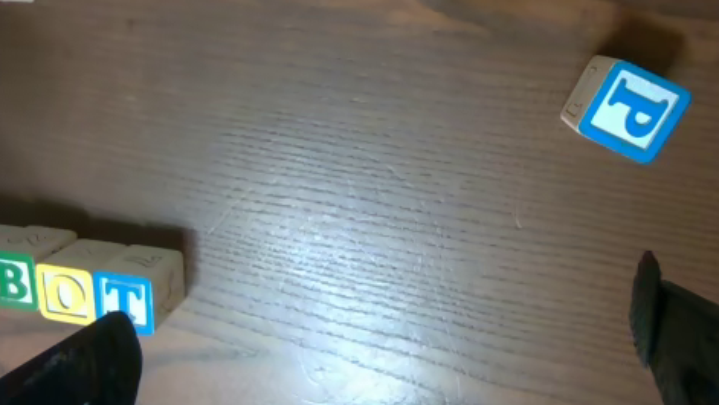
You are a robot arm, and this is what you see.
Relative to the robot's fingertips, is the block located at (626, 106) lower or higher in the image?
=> The block located at (626, 106) is higher in the image.
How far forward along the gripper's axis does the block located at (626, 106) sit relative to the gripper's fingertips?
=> 9.7 centimetres along the approach axis.
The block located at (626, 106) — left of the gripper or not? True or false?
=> False.
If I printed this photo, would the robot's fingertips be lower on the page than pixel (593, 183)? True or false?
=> True.
